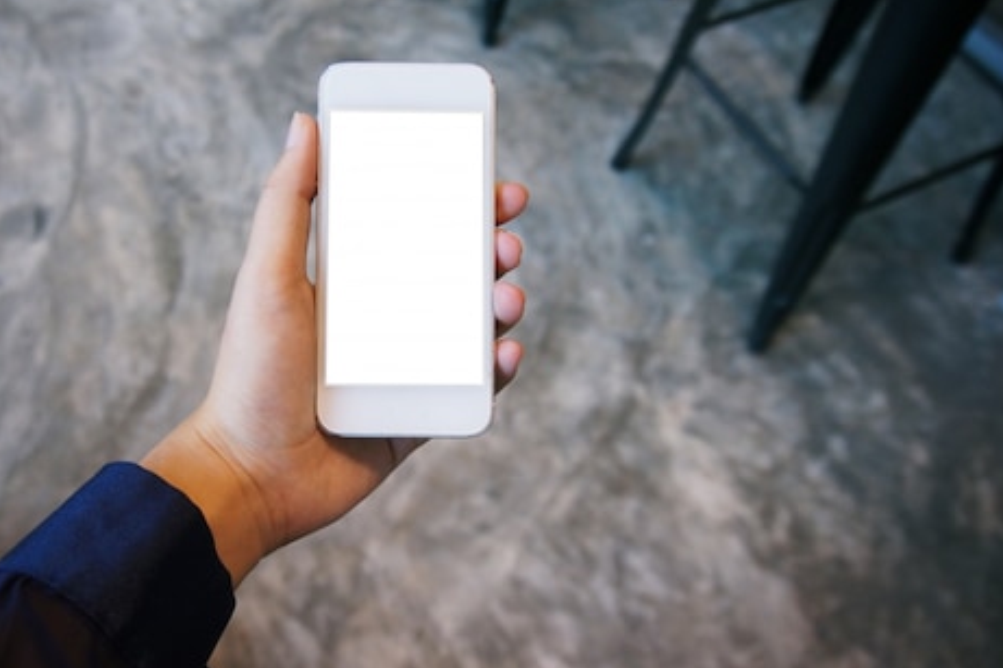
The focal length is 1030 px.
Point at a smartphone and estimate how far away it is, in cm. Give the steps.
Position in the image: (403, 251)
Edges: (403, 64), (403, 434)
Apparent span = 434 - 64 = 370 px
Physical span ≈ 13.0 cm
Depth = focal length × physical span / apparent span = 1030 × 13.0 / 370 = 36.2 cm
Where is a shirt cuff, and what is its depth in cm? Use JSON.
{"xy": [138, 575], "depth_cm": 29.5}
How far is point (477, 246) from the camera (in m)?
0.364
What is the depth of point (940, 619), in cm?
50.9
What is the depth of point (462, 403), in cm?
35.3
